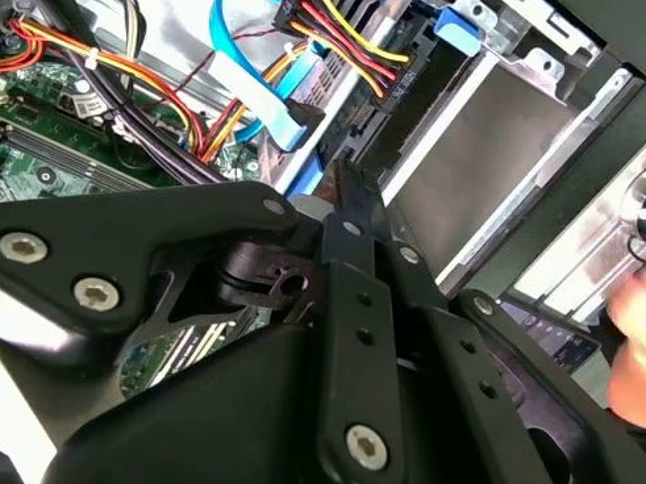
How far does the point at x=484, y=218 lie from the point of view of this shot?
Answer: Roughly 217 mm
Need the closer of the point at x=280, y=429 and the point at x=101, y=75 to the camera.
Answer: The point at x=280, y=429
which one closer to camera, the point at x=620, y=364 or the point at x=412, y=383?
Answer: The point at x=412, y=383
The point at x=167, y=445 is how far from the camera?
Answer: Roughly 62 mm
